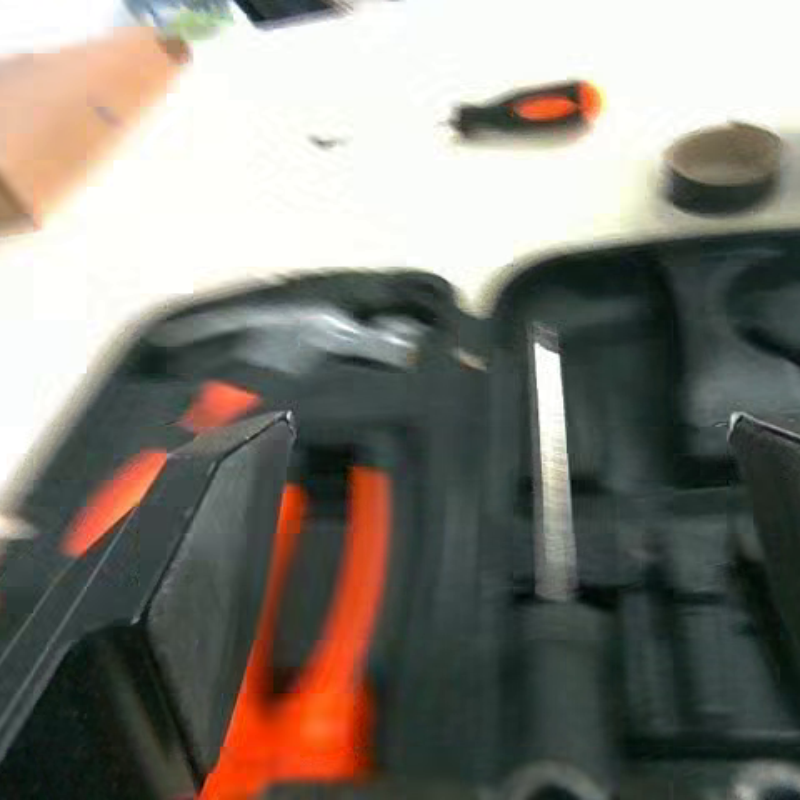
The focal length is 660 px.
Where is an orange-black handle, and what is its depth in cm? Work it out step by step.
Pixel: (557, 107)
Endpoints: (450, 122), (600, 101)
Span in pixels = √((600 - 450)² + (122 - 101)²) = 151 px
Actual span ≈ 8.6 cm
Distance from the camera = focal length · actual span / span in pixels = 660 · 8.6 / 151 = 37.6 cm
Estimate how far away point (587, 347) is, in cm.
22.6
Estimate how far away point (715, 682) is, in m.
0.14
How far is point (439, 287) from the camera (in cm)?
24.1
